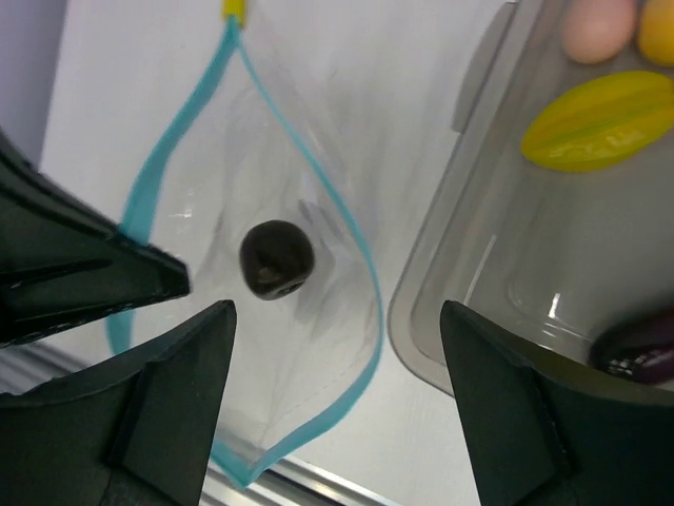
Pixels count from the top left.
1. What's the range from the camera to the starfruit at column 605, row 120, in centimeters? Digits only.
27.8
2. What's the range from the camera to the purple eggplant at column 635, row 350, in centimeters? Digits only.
27.0
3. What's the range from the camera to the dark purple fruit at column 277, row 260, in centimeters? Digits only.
33.5
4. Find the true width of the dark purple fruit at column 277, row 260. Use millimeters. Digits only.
61
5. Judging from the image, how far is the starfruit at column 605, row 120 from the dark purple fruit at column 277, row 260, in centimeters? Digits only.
25.7
